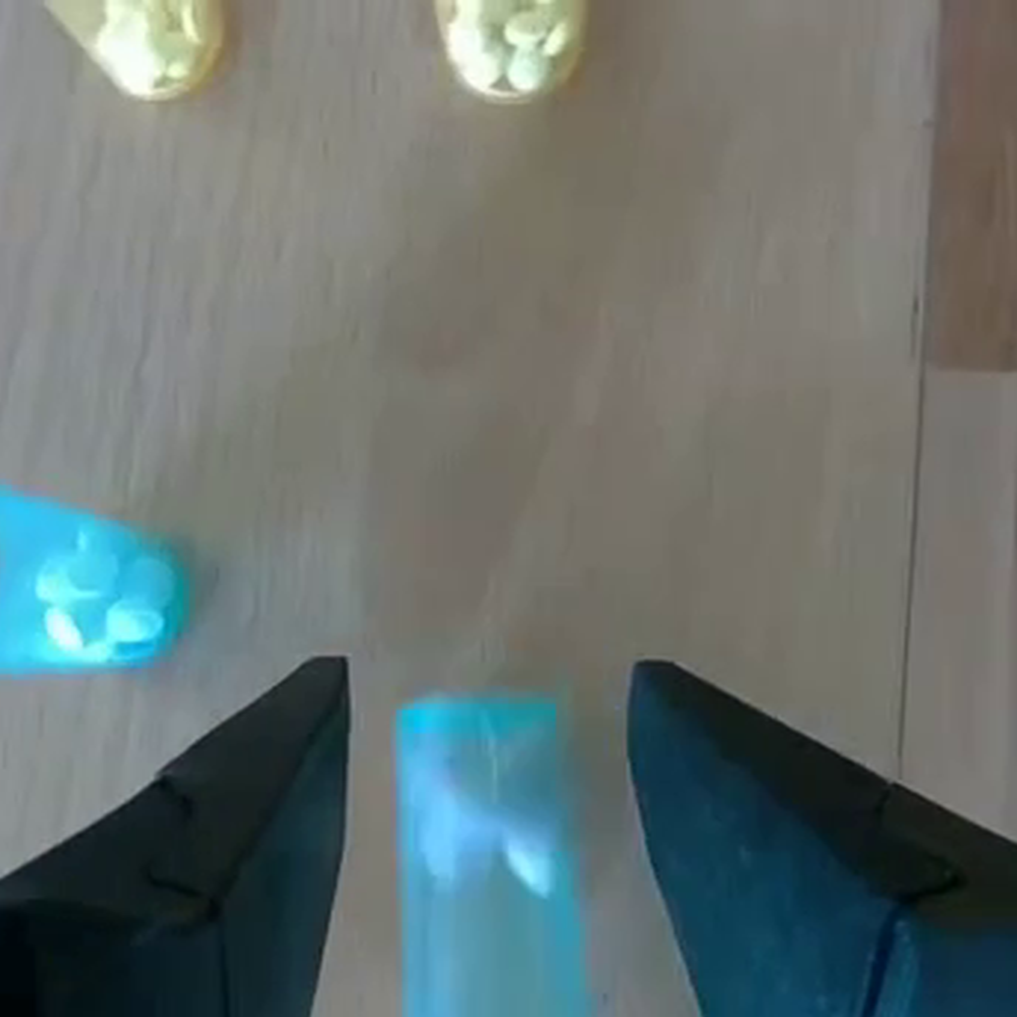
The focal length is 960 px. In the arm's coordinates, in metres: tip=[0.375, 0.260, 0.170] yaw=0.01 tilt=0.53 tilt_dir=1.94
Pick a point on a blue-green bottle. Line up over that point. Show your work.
Blue-green bottle: pixel (489, 829)
Going straight down, the gripper lands at: (533, 701)
Offset right in the picture ≈ -0.006 m
Offset up in the picture ≈ -0.018 m
Picture right, in the arm's axes = (cos(yaw), sin(yaw)) = (cos(0.01), sin(0.01)) = (1.000, 0.010)
Picture up, in the arm's axes = (-sin(yaw), cos(yaw)) = (-0.010, 1.000)
Move = offset right · picture right + offset up · picture up = -0.006 · (1.000, 0.010) + (-0.018) · (-0.010, 1.000) = (-0.006, -0.018) m
Goal = tip + move = (0.375, 0.260) + (-0.006, -0.018) = (0.369, 0.242) m
Distance to move = √((-0.006)² + (-0.018)²) = 0.019 m
Already lined up (within 0.02 m)? 0.019 < 0.02, so yes
